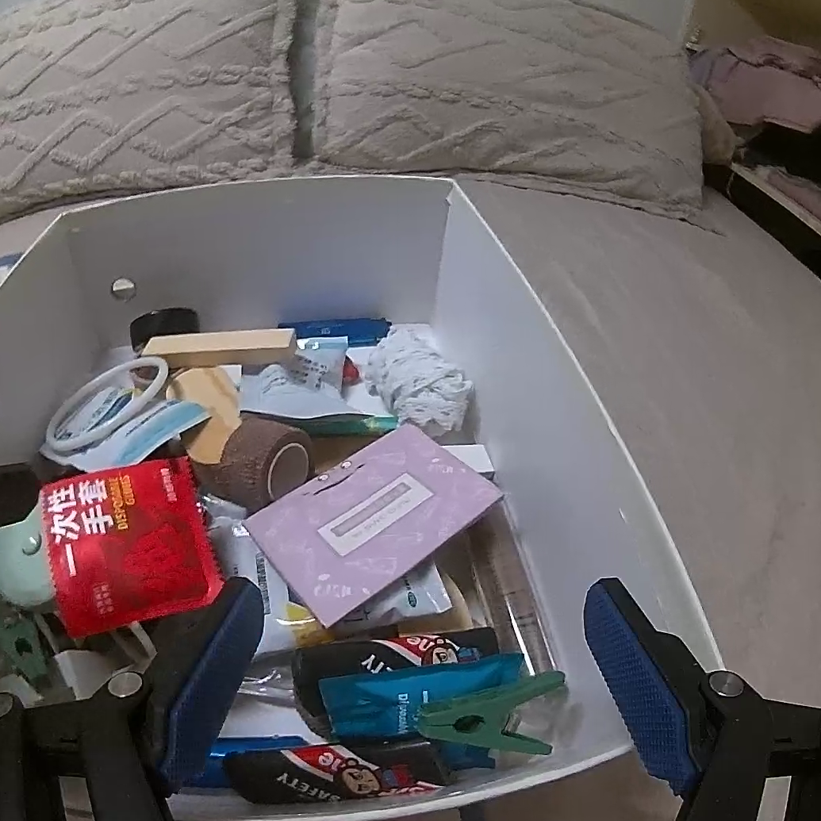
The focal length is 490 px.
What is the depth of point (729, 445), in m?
0.34
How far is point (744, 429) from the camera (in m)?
0.35
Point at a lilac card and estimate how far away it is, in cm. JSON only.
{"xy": [375, 516], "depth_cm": 20.2}
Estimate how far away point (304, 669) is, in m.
0.15
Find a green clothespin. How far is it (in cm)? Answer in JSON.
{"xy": [477, 719], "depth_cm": 13.8}
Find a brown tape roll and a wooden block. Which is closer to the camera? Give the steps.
Brown tape roll: pixel (265, 462), depth ≈ 20.0 cm
Wooden block: pixel (270, 343), depth ≈ 25.6 cm
Compare the depths: 20.0 < 25.6
Answer: brown tape roll
